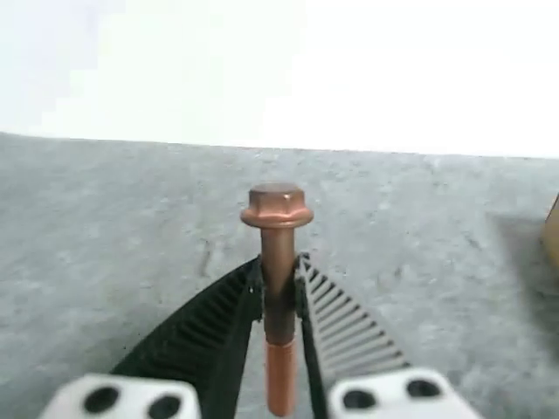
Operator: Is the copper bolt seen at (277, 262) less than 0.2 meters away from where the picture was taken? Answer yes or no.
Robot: Yes.
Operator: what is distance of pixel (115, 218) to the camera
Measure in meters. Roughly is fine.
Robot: Roughly 0.35 meters.
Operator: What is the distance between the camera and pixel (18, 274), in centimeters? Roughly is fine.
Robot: Roughly 29 centimeters.
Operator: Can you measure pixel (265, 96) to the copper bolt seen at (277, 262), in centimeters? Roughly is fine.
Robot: Roughly 34 centimeters.
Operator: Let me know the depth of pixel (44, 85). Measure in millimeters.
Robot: Roughly 447 millimeters.
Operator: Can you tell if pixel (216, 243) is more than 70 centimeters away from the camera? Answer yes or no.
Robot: No.
